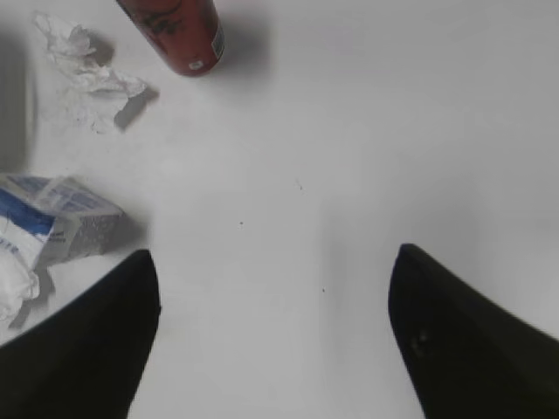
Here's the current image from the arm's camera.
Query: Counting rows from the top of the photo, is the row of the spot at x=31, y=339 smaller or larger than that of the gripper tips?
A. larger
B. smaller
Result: A
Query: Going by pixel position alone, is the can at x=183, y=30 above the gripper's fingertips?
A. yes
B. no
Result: A
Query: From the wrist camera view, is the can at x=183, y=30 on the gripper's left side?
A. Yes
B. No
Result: A
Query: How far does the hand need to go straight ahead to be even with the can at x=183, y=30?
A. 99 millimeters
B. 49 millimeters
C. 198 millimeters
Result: C
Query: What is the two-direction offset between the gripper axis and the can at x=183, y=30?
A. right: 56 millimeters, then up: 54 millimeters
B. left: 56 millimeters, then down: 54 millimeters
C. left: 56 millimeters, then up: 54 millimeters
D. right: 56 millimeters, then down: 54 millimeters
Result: C
